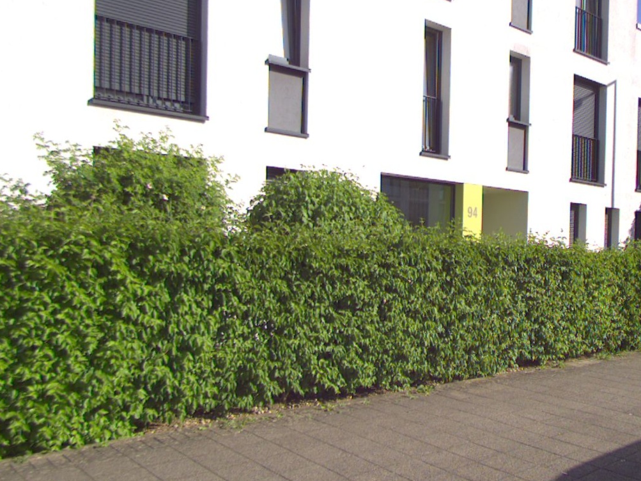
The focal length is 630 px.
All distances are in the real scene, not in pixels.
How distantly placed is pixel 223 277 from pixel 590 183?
1168 cm

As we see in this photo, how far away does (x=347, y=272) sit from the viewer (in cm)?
583

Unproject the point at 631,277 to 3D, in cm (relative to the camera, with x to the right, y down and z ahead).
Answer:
(442, 50, 857)

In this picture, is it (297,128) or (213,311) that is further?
(297,128)

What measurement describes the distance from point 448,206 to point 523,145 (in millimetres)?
2258

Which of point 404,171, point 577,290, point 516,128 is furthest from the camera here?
point 516,128

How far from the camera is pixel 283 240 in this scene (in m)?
5.38

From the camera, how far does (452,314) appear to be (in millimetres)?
6446

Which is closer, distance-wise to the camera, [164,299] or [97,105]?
[164,299]

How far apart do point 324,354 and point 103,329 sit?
2022mm

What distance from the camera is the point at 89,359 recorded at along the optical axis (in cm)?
451

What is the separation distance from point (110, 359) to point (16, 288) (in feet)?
2.40

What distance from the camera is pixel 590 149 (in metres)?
14.6

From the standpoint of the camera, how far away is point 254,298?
17.2 ft

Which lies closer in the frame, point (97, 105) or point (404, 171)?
point (97, 105)

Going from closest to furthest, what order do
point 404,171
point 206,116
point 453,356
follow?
point 453,356 → point 206,116 → point 404,171

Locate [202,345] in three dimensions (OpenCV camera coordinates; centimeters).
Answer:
(-87, 76, 488)

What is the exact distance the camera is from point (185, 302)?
4.87 meters

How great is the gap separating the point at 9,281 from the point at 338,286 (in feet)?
8.37

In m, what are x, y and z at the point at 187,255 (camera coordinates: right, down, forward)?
(-0.97, 0.11, 4.83)

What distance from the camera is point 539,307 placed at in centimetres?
731

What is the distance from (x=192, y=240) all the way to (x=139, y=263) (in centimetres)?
45

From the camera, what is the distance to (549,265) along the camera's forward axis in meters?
7.40
